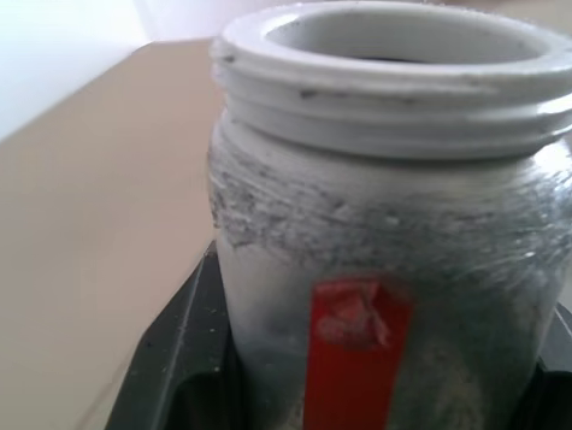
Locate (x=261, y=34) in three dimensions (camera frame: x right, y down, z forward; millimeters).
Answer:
(-3, -23, 60)

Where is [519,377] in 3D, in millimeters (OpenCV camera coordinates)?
(30, 21, 59)

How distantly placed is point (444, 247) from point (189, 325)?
1.39 inches

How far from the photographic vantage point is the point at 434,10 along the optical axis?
0.06 metres

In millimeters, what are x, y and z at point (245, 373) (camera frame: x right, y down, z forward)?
(-5, 21, 64)

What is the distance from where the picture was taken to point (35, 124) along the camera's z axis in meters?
0.65

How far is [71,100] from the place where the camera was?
0.71m

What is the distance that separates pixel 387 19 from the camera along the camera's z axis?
2.57 inches

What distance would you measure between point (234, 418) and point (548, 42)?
2.50 inches

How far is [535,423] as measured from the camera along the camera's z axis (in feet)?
0.20

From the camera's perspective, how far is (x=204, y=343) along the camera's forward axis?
2.45 inches

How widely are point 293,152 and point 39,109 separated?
0.74 m

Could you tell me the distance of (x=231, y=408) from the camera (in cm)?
6.2

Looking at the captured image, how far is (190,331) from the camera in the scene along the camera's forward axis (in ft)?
0.21

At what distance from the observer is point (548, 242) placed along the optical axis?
0.182ft

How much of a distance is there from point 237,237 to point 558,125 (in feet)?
0.13
